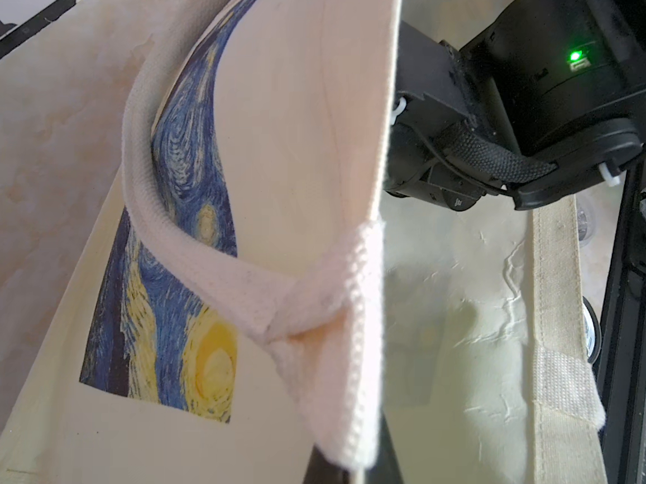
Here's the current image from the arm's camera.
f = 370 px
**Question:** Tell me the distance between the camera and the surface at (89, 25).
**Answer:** 43.6 centimetres.

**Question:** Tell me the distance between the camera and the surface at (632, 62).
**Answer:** 14.0 centimetres.

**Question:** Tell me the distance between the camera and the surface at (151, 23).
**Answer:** 45.0 centimetres.

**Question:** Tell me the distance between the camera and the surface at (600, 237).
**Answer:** 45.5 centimetres.

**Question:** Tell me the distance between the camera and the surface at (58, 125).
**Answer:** 39.2 centimetres.

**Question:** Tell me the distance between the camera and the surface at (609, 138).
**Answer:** 15.0 centimetres.

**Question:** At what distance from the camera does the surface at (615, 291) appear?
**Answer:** 43.1 centimetres.

